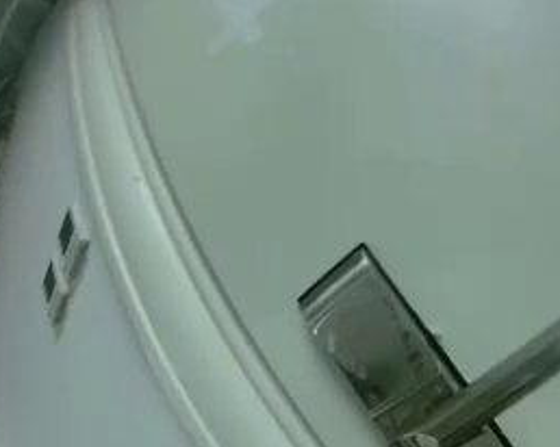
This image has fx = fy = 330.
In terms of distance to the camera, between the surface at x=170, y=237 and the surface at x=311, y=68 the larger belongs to the surface at x=170, y=237.
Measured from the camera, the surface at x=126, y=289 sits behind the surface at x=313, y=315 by 13.4 centimetres.
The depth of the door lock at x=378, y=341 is 19.4 centimetres.
